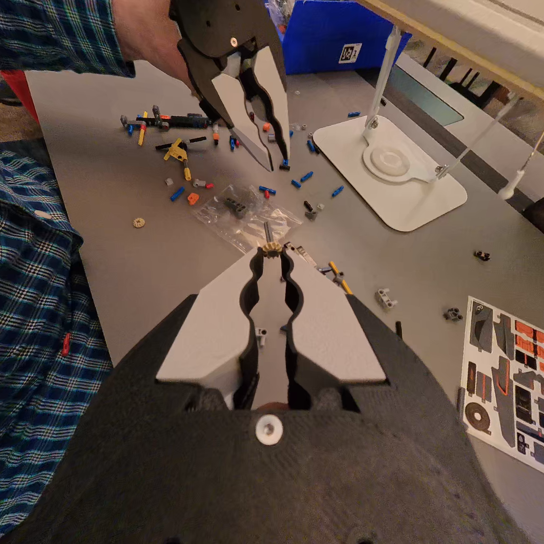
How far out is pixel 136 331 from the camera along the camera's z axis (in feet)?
0.73

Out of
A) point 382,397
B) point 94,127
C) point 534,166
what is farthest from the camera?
point 534,166

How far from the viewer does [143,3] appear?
0.682 feet

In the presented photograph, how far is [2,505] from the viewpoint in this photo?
0.20 metres

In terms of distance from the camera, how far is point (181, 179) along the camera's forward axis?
310 millimetres

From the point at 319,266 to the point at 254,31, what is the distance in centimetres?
23.5

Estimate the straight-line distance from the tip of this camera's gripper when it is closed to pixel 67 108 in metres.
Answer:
0.43

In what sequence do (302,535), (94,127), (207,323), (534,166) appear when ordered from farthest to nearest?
1. (534,166)
2. (94,127)
3. (207,323)
4. (302,535)

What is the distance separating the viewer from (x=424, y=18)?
21.4 centimetres

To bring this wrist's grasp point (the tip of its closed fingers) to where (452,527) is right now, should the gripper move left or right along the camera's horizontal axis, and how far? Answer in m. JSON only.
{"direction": "right", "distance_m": 0.029}

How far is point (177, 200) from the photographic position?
0.29 meters

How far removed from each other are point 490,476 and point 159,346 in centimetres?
30.7

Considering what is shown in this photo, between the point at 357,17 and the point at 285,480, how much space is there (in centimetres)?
61.5

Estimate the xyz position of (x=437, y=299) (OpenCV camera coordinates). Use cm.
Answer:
(19.9, 3.3, 27.4)

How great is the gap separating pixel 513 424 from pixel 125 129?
588 millimetres

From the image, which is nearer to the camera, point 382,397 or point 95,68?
point 382,397

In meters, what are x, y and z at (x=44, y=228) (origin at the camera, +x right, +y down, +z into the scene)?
(-0.197, -0.038, 0.198)

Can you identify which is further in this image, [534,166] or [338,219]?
[534,166]

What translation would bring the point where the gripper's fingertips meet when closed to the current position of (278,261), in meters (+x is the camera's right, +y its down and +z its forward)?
(0.008, 0.003, 0.120)

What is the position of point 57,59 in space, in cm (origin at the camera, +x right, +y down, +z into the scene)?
(-22.8, -22.7, 24.4)

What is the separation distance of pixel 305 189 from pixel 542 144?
8.485ft

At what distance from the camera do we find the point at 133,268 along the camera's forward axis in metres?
0.25

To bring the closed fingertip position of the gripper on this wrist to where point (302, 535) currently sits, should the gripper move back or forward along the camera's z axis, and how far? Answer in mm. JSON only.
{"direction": "back", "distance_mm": 116}

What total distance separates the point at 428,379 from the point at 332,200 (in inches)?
11.62

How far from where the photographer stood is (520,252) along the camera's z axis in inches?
12.56

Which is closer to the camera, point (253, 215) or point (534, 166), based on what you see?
point (253, 215)

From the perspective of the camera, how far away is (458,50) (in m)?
0.21
